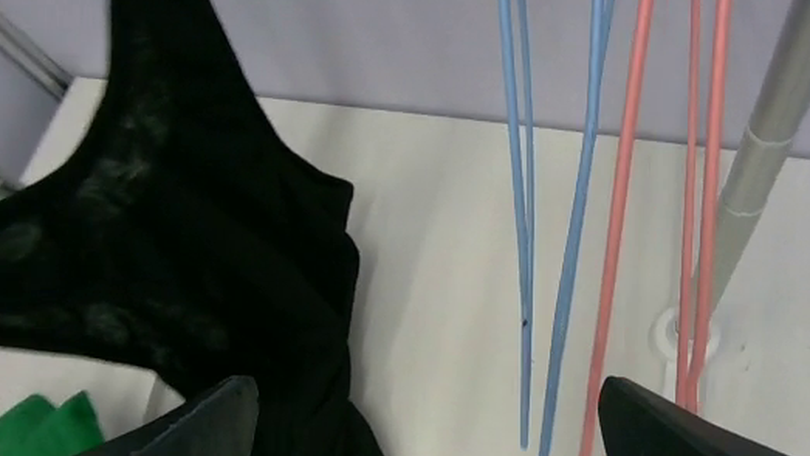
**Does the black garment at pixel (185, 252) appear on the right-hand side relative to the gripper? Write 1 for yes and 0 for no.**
0

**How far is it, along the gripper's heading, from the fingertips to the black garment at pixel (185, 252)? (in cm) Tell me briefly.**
22.2 centimetres ahead.

